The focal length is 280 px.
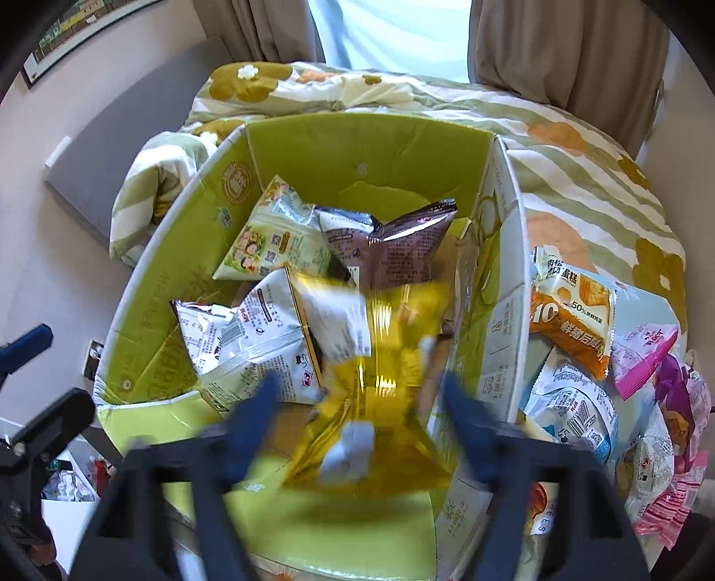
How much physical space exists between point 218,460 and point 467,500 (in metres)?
0.109

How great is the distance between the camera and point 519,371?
0.108m

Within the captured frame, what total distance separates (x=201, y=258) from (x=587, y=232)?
0.747 metres

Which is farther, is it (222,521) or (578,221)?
(578,221)

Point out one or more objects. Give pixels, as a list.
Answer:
- yellow bag (380,393)

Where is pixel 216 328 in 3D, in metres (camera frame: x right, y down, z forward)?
(-0.108, 0.018, 0.189)

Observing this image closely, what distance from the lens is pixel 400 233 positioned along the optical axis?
18.3 cm

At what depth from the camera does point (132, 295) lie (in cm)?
15.6

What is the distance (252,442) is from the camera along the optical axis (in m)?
0.078

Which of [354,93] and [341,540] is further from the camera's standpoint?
[354,93]

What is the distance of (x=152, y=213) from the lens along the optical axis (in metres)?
0.510

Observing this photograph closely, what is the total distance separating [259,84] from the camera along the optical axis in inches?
26.26

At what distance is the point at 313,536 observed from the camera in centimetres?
10.6

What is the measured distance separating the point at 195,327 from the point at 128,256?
0.956 metres

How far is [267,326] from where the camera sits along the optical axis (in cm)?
19.0

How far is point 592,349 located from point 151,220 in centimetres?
84.9

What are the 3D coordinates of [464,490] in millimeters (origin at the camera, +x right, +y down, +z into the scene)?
(52, 91, 105)

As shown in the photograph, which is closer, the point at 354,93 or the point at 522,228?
the point at 522,228
